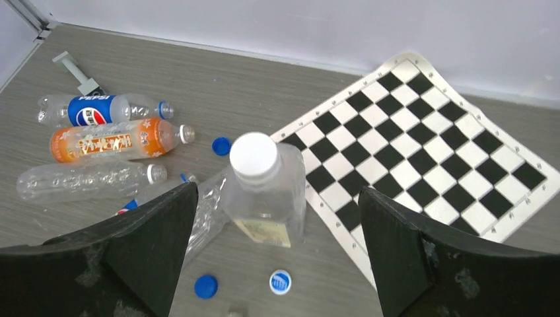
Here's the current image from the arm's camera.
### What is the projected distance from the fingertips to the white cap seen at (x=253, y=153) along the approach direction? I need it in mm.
65 mm

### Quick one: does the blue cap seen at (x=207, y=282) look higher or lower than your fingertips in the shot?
lower

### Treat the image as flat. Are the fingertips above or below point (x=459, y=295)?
above

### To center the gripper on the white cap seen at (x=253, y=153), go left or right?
left

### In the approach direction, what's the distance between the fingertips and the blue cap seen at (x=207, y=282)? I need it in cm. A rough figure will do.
4 cm

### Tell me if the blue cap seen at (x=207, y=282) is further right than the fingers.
no

